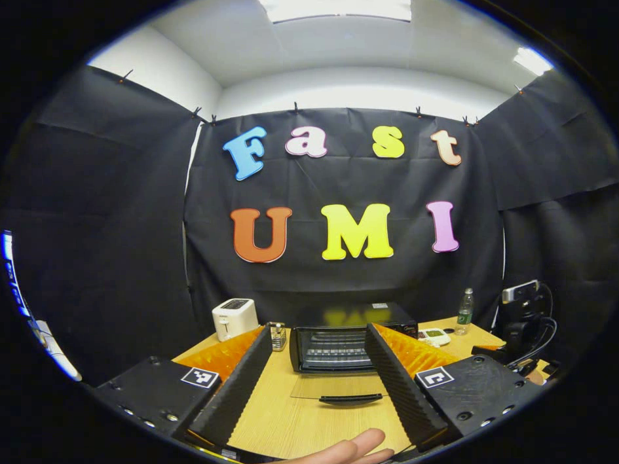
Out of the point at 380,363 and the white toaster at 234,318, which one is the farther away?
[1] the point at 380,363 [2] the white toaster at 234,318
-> [2]
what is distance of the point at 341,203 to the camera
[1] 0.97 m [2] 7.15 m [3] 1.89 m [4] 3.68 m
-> [1]
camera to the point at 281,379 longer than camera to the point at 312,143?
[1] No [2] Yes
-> [1]
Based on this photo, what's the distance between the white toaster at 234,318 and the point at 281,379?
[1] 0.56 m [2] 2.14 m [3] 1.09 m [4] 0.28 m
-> [4]
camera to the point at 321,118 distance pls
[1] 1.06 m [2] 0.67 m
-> [1]
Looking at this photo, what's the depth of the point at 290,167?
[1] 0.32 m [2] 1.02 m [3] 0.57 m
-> [2]
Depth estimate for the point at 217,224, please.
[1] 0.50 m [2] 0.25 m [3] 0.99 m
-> [3]
